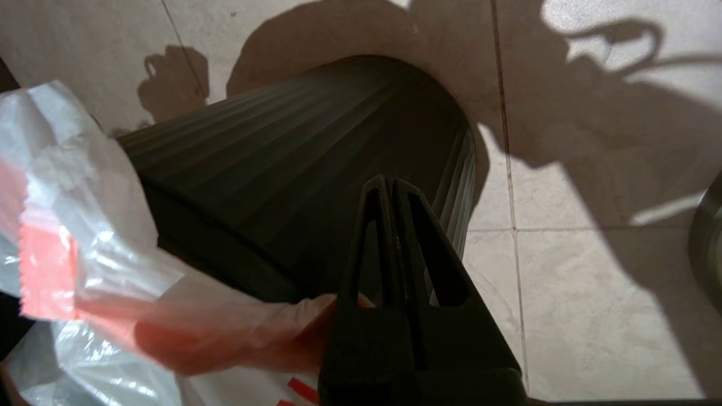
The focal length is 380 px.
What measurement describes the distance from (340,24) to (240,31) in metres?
0.09

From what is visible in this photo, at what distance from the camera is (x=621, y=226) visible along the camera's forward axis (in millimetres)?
335

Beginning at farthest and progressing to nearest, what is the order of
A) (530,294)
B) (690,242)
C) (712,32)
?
(530,294)
(690,242)
(712,32)

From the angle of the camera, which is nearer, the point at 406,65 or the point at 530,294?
the point at 406,65

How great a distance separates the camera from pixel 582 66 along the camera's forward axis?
0.28 m

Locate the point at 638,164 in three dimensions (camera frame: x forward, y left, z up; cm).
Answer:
(30.4, -22.6, 3.2)

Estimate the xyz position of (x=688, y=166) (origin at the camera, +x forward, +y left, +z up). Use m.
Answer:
(0.292, -0.256, 0.029)

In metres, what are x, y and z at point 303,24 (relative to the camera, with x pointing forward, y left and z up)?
(0.321, 0.050, 0.153)

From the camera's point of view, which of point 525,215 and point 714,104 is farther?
point 525,215

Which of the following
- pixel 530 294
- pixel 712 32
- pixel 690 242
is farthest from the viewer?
pixel 530 294

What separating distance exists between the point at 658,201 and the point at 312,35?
0.33 meters

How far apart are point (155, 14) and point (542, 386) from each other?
59.4 cm

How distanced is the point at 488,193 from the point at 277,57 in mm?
236

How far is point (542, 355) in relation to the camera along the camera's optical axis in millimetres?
444

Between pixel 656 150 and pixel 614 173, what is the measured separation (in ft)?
0.11

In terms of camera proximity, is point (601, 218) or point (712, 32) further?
point (601, 218)

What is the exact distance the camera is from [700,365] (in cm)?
37.6

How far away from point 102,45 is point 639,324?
616 millimetres

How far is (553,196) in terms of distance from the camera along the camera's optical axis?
34.3 centimetres

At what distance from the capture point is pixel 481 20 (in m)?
0.28

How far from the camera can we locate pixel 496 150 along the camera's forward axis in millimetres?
338

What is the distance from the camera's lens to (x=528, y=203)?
35.5 cm

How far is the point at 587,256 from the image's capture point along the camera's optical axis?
1.186 ft
